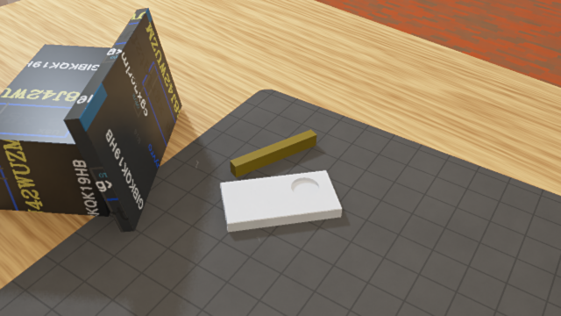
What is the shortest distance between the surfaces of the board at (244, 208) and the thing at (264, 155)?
about 0.5 in
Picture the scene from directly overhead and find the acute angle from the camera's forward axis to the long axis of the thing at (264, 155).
about 55 degrees
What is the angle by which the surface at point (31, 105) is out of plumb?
about 90 degrees
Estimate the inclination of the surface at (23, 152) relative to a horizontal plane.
about 90 degrees
